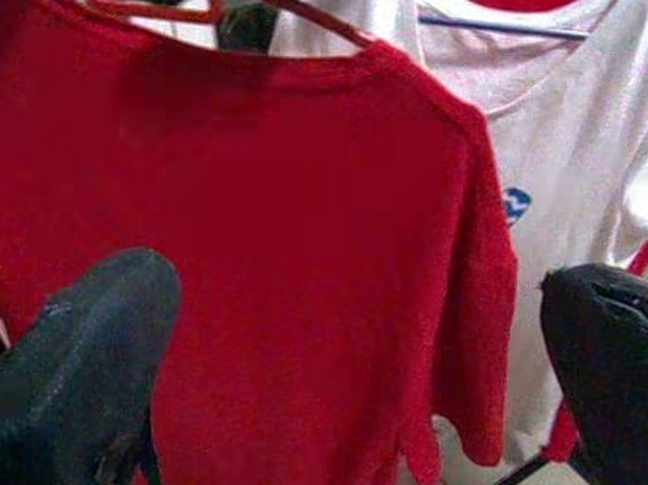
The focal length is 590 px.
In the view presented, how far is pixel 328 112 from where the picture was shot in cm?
31.3

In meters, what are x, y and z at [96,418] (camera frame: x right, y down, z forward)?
(-0.028, 0.021, 0.070)

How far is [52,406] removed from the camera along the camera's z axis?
62mm

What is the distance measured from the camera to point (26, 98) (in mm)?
343

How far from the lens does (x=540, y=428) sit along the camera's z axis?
58.0 centimetres

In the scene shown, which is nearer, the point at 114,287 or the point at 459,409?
the point at 114,287

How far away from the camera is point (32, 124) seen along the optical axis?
35.3 centimetres

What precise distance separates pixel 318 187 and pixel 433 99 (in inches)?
3.38

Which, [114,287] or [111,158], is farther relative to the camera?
[111,158]

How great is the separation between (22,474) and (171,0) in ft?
0.776

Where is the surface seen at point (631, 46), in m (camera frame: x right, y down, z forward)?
(0.235, -0.150, 0.447)

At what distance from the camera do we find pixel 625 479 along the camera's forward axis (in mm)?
79

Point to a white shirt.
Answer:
(561,108)

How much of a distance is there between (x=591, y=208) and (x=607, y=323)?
0.471 m

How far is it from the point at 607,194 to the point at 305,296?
0.285 meters

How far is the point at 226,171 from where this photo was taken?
345 mm

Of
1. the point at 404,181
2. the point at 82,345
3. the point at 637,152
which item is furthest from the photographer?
the point at 637,152

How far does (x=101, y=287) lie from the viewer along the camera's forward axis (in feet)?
0.258
